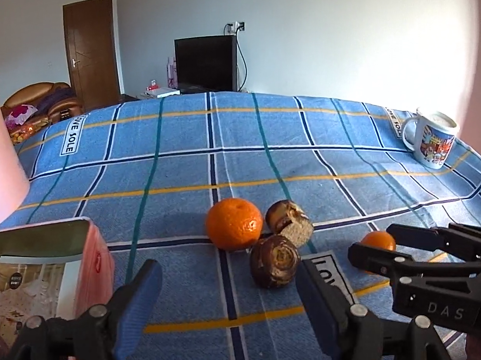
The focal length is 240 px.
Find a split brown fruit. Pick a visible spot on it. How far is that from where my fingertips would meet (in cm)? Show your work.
Where the fingertips would meet: pixel (227, 264), depth ≈ 13.1 cm
Split brown fruit: pixel (289, 217), depth ≈ 18.6 cm
Forward = object depth - fingertip depth = 18.6 - 13.1 = 5.5 cm
Right of the fingertips ≈ 5.0 cm
Down from the fingertips ≈ -2.3 cm
Distance = sqrt(forward^2 + right^2 + down^2) = sqrt(5.5^2 + 5.0^2 + (-2.3)^2) = 7.8 cm
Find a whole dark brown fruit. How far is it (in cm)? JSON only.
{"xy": [275, 261], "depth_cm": 16.1}
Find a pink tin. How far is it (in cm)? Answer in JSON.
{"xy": [94, 259], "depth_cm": 14.3}
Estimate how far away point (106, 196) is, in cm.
25.4
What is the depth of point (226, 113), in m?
0.358
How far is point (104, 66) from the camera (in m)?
3.279
